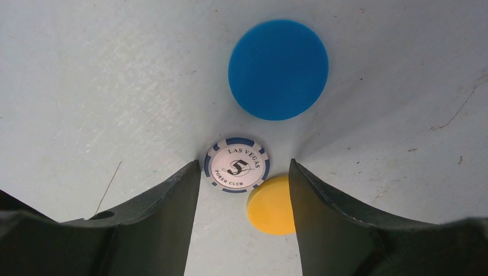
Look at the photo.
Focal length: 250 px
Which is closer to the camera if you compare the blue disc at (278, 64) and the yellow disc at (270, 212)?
blue disc
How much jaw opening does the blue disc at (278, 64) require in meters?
0.050
